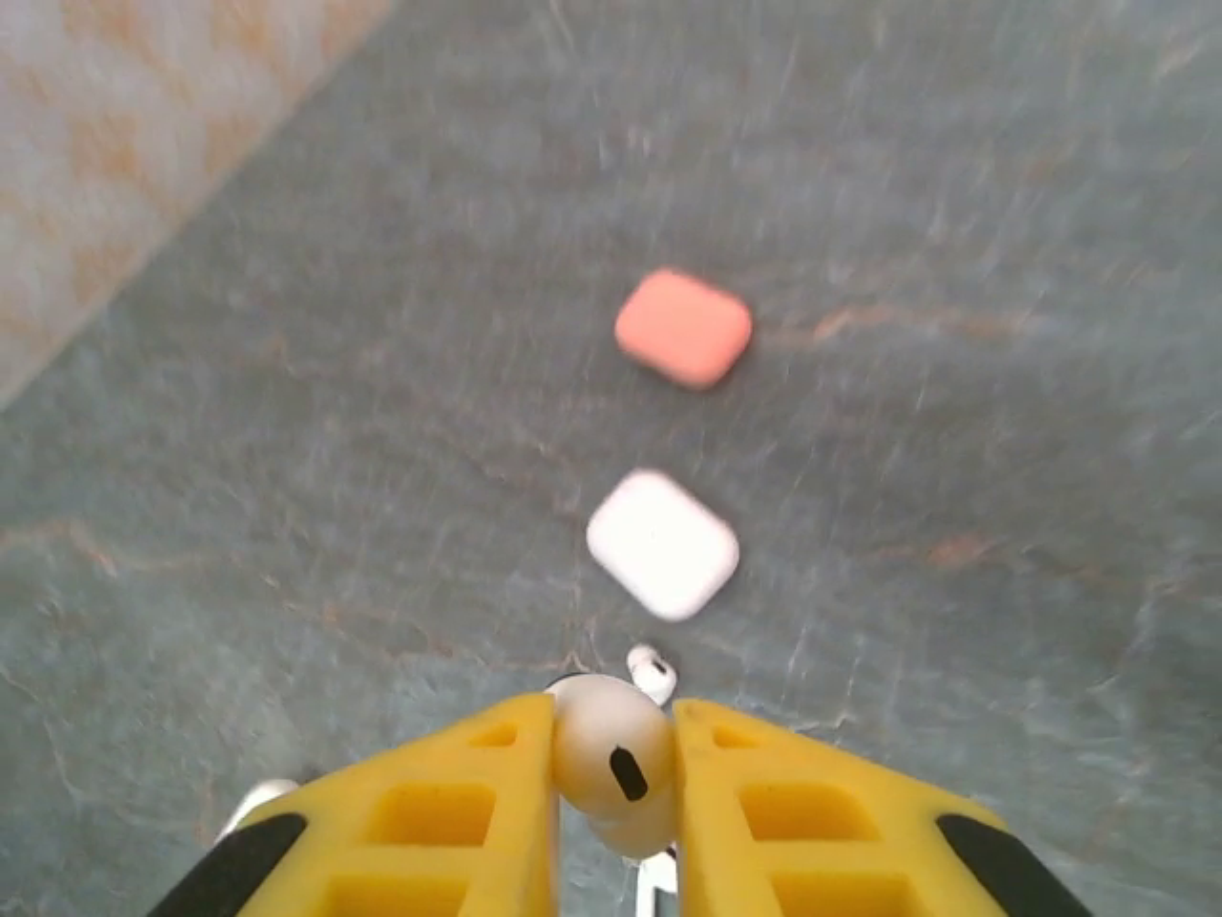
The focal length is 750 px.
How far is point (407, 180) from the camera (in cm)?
47.1
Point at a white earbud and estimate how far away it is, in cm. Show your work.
Pixel: (611, 765)
Endpoints: (608, 677), (617, 852)
Size in the image = √((617 - 608)² + (852 - 677)²) = 175 px
Physical size ≈ 2.1 cm
Depth = focal length · physical size / size in the image = 750 · 2.1 / 175 = 9.0 cm
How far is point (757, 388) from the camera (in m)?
0.329
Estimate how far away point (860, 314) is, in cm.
33.0
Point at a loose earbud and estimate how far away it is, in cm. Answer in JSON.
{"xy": [650, 669], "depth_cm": 27.6}
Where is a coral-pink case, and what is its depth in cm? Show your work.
Pixel: (682, 327)
Endpoints: (660, 372), (708, 282)
Size in the image = √((708 - 660)² + (372 - 282)²) = 102 px
Physical size ≈ 4.7 cm
Depth = focal length · physical size / size in the image = 750 · 4.7 / 102 = 34.6 cm
